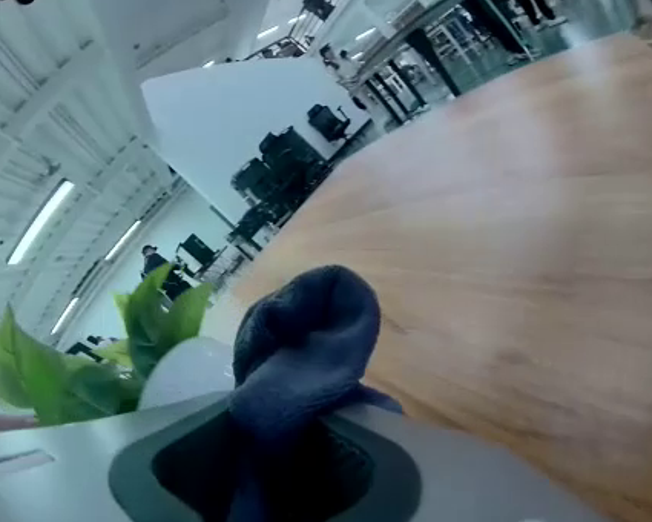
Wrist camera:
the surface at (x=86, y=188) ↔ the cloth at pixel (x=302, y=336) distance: 420 centimetres
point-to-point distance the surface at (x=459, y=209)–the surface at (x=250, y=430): 29 centimetres
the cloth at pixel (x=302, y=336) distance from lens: 9 centimetres
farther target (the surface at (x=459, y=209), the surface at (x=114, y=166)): the surface at (x=114, y=166)
